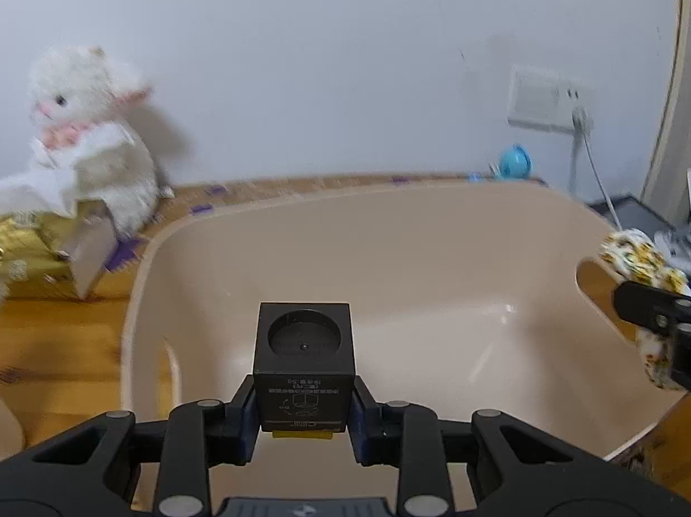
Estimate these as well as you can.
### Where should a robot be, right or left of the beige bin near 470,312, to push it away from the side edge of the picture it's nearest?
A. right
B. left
A

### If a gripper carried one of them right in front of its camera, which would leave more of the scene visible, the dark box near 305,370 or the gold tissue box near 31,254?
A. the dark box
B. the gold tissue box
A

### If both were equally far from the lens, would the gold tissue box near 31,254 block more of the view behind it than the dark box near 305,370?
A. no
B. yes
B

